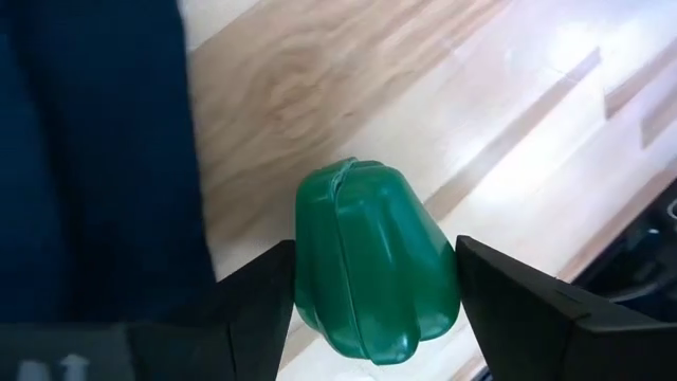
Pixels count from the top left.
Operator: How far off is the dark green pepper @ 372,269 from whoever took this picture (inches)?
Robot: 3.3
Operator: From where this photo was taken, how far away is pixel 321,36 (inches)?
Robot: 3.8
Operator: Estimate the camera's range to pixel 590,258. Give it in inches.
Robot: 8.8
